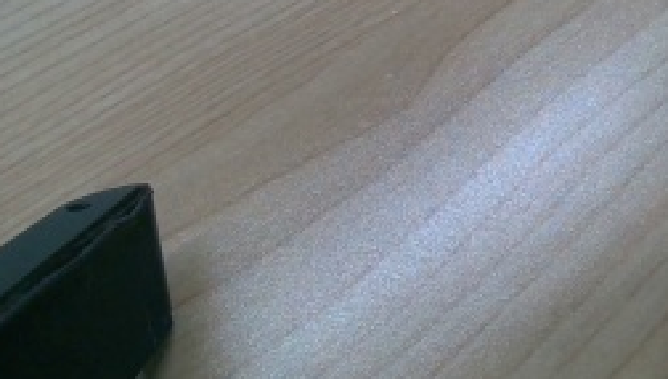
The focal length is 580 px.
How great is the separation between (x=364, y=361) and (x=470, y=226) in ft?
0.097

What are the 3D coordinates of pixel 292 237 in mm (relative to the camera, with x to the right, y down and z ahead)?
(-7, 8, 103)

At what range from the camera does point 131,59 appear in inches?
4.86

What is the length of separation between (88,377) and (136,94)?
0.211 feet

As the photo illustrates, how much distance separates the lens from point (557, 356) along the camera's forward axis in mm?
89

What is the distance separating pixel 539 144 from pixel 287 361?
0.060 m

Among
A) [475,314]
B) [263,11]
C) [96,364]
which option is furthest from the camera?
[263,11]

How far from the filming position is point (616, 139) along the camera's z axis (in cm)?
10.4

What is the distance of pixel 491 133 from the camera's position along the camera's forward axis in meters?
0.107

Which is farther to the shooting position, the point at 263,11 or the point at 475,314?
the point at 263,11

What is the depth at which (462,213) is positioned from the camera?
0.101m

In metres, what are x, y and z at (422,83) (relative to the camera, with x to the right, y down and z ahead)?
(0.018, -0.021, 0.114)

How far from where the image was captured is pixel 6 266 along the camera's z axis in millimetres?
66

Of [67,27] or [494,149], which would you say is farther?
[67,27]

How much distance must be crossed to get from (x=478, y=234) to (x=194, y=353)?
0.169 feet

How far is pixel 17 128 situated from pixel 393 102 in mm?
72

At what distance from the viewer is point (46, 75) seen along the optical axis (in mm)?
124

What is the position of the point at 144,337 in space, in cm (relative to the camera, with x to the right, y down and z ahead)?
(-2.6, 2.0, 8.2)

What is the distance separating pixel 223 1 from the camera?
0.419 ft

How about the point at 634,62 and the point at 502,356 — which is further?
the point at 634,62

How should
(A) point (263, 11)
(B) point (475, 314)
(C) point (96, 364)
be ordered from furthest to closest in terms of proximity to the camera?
(A) point (263, 11)
(B) point (475, 314)
(C) point (96, 364)

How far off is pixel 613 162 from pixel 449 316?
43 millimetres

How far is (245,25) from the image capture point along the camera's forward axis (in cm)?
12.4
